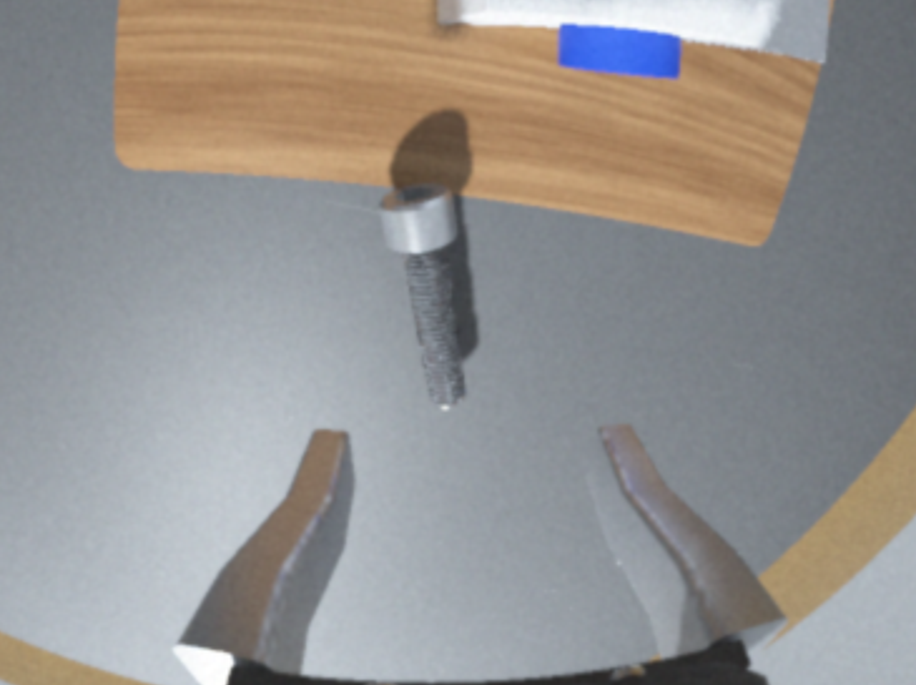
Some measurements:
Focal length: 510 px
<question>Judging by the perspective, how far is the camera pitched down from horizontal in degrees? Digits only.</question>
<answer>55</answer>
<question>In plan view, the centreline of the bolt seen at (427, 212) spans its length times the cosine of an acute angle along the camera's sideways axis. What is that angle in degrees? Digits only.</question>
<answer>83</answer>
